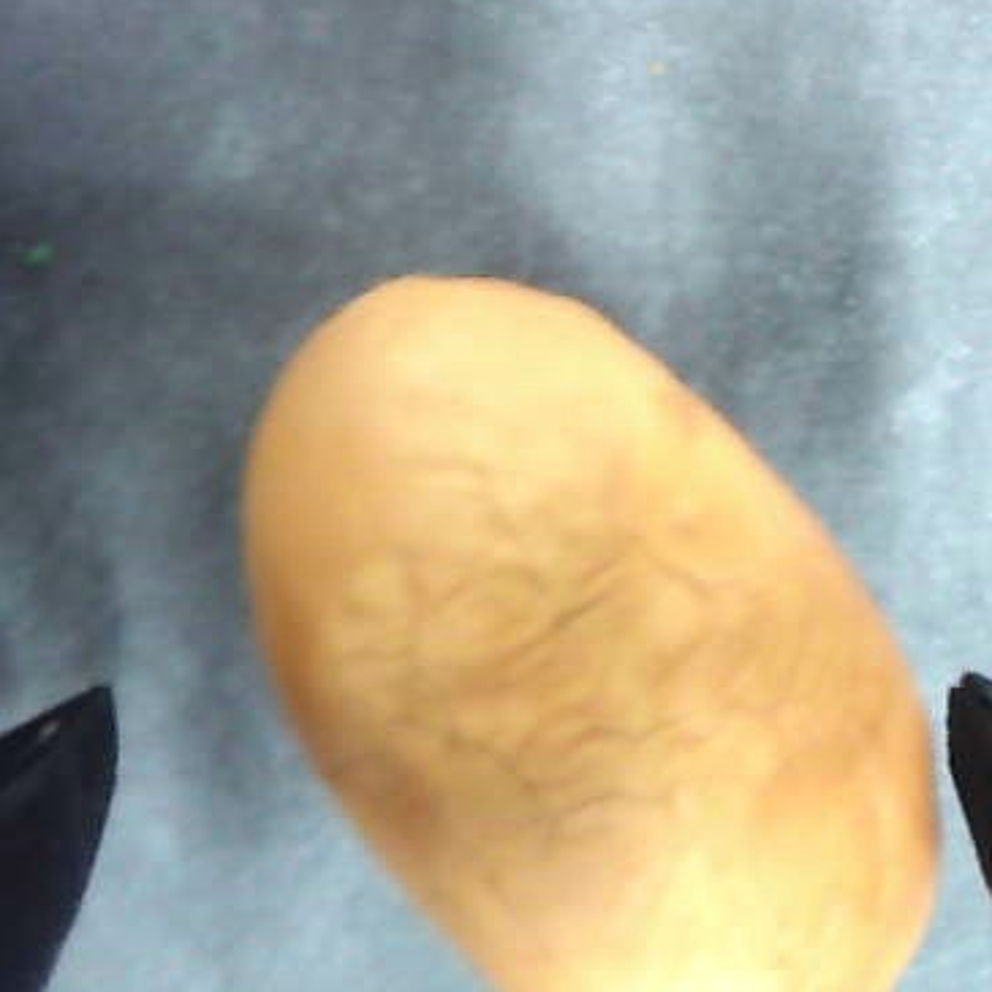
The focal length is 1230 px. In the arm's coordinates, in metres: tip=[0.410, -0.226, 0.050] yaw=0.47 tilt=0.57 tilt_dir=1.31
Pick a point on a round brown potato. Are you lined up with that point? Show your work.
Round brown potato: at (585, 672)
Going straight down, the gripper lands at: (536, 721)
Offset right in the picture ≈ -0.005 m (measured parallel to the ground, though from here the point appears right of the landing spot)
Offset up in the picture ≈ 0.008 m
Picture right, in the arm's axes = (cos(yaw), sin(yaw)) = (cos(0.47), sin(0.47)) = (0.892, 0.453)
Picture up, in the arm's axes = (-sin(yaw), cos(yaw)) = (-0.453, 0.892)
Move = offset right × picture right + offset up × picture up = -0.005 × (0.892, 0.453) + 0.008 × (-0.453, 0.892) = (-0.008, 0.005) m
Target = tip + move = (0.410, -0.226) + (-0.008, 0.005) = (0.402, -0.221) m
Length of the move = √((-0.008)² + 0.005²) = 0.009 m
Lined up (within 0.02 m)? 0.009 < 0.02, so yes
